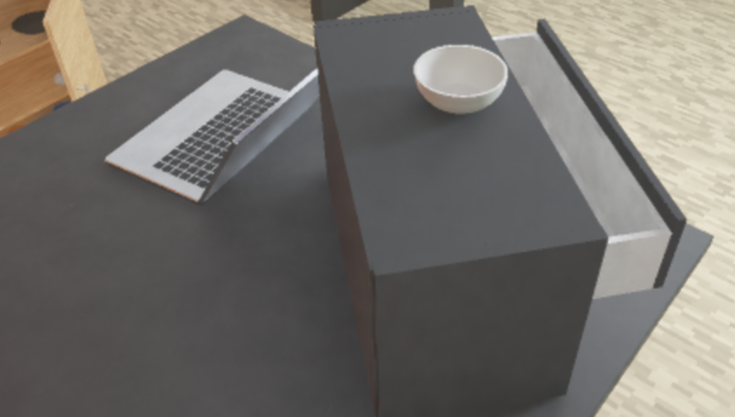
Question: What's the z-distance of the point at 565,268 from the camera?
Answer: ~732 mm.

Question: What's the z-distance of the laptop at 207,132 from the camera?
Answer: ~1292 mm.

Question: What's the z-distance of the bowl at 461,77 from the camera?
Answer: ~902 mm.

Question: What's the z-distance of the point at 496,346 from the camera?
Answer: ~806 mm.

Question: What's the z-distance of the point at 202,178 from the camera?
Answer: ~1207 mm.

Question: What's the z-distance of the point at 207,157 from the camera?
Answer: ~1244 mm.

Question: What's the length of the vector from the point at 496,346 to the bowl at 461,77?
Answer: ~332 mm.

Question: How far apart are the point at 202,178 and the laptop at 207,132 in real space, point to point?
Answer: ~119 mm.

